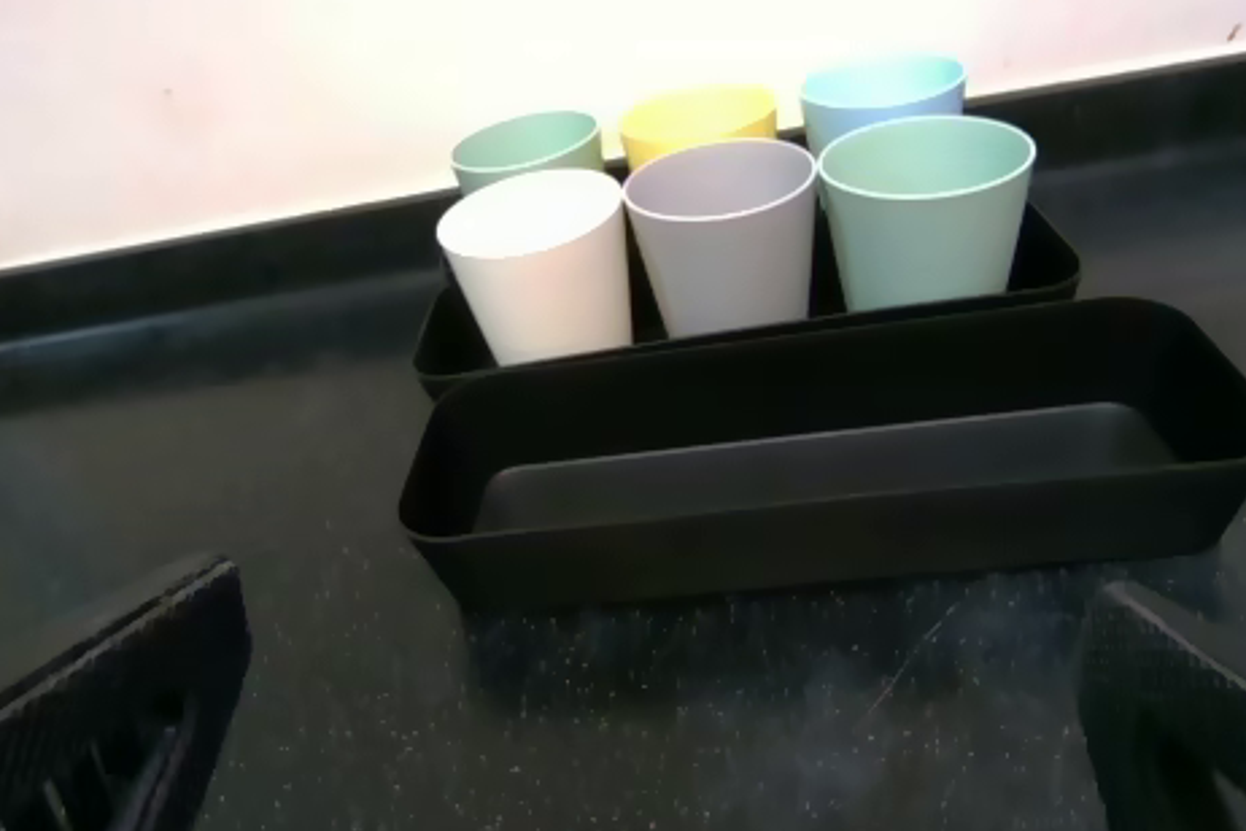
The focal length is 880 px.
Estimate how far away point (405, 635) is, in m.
0.289
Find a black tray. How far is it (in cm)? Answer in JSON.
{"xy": [1031, 435], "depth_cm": 31.1}
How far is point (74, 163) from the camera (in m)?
0.492
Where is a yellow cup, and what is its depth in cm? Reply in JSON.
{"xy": [702, 114], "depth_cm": 43.6}
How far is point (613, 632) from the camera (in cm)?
27.4
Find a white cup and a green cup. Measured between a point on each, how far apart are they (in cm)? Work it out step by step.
White cup: at (565, 268), depth ≈ 33.3 cm
Green cup: at (966, 160), depth ≈ 35.9 cm
Difference in the image plane ≈ 17.1 cm
Depth difference = 35.9 − 33.3 = 2.6 cm
Distance = √(difference in the image plane² + depth difference²) = √(17.1² + 2.6²) = 17.3 cm
